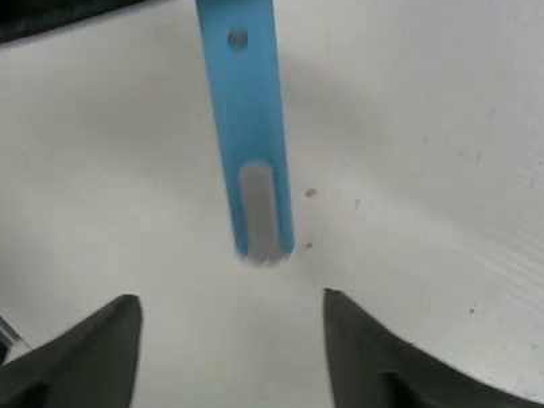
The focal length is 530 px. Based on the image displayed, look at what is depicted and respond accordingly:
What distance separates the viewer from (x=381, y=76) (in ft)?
0.828

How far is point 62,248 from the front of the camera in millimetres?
360

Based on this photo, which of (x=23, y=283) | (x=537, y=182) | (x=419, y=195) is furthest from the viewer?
(x=23, y=283)

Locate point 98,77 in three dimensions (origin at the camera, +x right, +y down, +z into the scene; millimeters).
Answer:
(-110, -80, 339)

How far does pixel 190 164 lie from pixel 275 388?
134 mm

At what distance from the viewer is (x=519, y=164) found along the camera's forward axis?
0.226 m

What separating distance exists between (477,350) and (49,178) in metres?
0.289

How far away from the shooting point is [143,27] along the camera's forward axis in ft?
1.049

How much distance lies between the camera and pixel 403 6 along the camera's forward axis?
0.247 m

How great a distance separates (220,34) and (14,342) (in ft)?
1.143

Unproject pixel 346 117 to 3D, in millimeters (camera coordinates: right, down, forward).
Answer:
(36, -41, 261)

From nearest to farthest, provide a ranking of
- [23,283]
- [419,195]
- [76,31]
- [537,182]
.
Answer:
[537,182] → [419,195] → [76,31] → [23,283]

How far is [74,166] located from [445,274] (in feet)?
0.799

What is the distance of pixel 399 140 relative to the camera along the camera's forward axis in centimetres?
24.9

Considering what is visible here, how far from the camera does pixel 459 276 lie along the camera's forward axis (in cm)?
23.8

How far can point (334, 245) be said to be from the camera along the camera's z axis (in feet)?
0.872

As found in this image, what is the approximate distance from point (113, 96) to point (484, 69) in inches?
8.44

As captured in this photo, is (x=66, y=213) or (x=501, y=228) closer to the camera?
(x=501, y=228)

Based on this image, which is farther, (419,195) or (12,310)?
(12,310)

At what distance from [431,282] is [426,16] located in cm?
11.8

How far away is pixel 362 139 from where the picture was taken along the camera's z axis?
0.845 ft

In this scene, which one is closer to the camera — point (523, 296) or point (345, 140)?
point (523, 296)

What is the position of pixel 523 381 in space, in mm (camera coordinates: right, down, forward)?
(107, 76, 226)
